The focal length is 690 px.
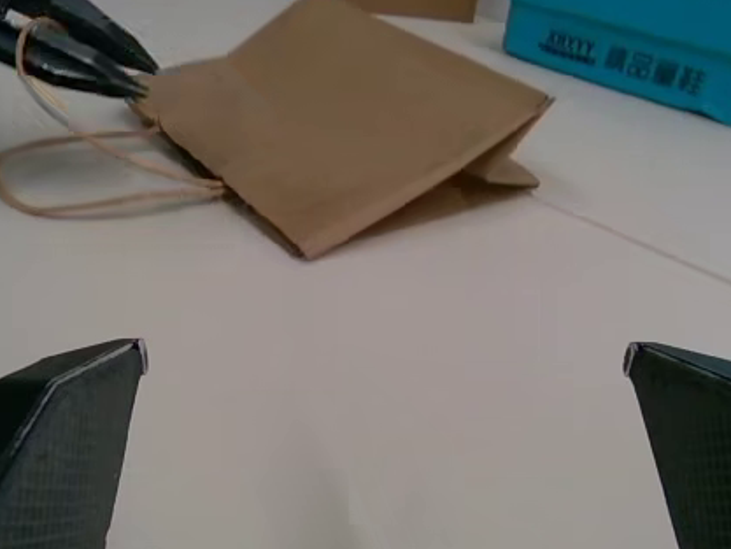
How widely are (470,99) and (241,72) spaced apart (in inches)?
5.60

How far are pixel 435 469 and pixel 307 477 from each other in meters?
0.037

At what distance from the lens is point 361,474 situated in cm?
19.3

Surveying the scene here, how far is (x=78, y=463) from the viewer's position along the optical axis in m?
0.074

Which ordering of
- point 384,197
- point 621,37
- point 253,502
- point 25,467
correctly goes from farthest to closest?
point 621,37 → point 384,197 → point 253,502 → point 25,467

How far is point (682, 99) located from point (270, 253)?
0.408 m

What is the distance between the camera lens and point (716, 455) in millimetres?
79

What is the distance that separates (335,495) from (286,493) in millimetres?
13

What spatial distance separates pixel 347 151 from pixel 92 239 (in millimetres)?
125

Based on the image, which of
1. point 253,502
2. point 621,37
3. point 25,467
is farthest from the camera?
point 621,37

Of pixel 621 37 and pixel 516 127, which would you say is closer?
pixel 516 127

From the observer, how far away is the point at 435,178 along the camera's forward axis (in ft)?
1.044

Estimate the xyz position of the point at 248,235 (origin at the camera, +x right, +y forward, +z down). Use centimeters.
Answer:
(-5.2, 30.6, -1.7)

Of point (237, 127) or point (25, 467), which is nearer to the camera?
point (25, 467)

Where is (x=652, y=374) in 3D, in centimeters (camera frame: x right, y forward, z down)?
(4.0, 9.7, 1.4)

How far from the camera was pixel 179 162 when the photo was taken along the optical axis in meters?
0.360

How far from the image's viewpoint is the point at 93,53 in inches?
12.54

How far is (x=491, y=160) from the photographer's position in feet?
1.117

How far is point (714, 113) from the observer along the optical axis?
21.50 inches

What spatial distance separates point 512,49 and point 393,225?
1.246ft

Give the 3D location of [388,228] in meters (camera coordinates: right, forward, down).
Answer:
(0.010, 0.326, -0.021)

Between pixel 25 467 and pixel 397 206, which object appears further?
pixel 397 206

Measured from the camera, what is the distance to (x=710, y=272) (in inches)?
12.80
